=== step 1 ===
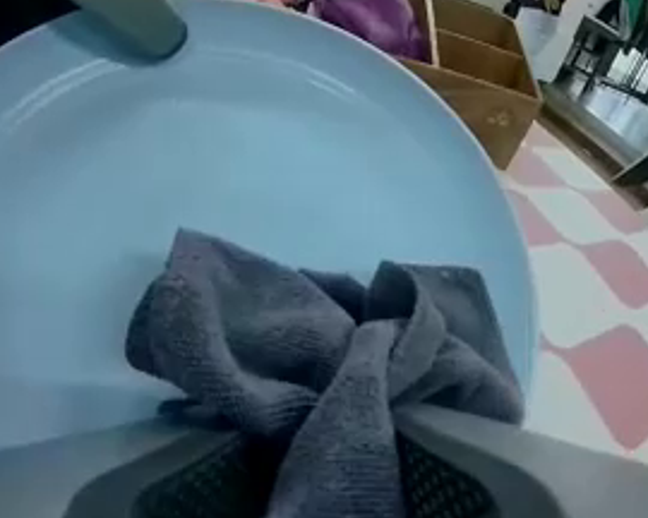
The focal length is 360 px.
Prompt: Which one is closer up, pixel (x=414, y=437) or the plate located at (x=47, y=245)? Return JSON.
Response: {"result": "pixel (x=414, y=437)"}

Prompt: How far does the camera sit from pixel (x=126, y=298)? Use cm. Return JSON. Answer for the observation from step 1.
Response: {"result_cm": 14.2}

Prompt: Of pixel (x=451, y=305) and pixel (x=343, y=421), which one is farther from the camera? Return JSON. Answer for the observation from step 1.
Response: {"result": "pixel (x=451, y=305)"}

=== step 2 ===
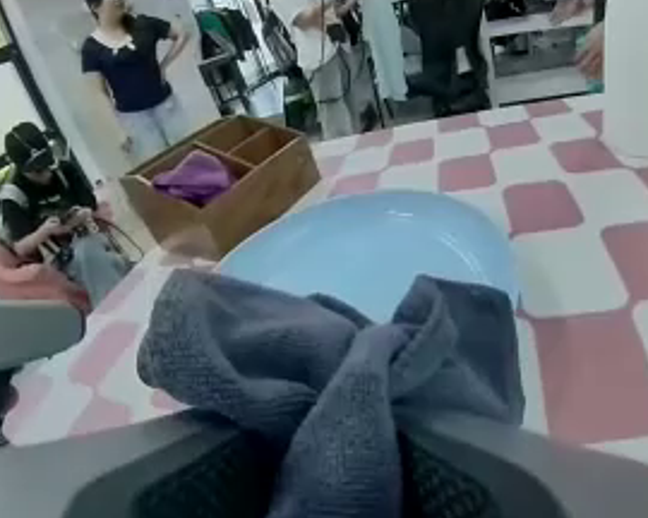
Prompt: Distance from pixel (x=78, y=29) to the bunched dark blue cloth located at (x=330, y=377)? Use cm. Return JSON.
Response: {"result_cm": 345.6}

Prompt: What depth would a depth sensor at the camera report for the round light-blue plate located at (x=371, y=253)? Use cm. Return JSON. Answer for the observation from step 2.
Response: {"result_cm": 32.3}

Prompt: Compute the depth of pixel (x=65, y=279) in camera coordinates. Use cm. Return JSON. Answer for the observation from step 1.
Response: {"result_cm": 13.7}

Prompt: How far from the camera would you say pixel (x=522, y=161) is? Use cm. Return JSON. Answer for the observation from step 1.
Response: {"result_cm": 33.0}

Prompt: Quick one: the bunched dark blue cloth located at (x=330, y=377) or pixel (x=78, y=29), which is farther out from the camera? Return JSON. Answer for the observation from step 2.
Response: {"result": "pixel (x=78, y=29)"}

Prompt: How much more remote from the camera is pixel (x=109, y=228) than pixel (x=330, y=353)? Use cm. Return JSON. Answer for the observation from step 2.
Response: {"result_cm": 149.8}

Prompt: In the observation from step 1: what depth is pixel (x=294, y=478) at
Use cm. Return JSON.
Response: {"result_cm": 8.1}

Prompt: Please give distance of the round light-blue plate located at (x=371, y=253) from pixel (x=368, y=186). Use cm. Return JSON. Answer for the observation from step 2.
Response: {"result_cm": 15.1}

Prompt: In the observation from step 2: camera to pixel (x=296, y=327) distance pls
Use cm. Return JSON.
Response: {"result_cm": 10.3}

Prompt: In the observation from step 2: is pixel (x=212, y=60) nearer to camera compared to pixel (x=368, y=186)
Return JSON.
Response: {"result": false}

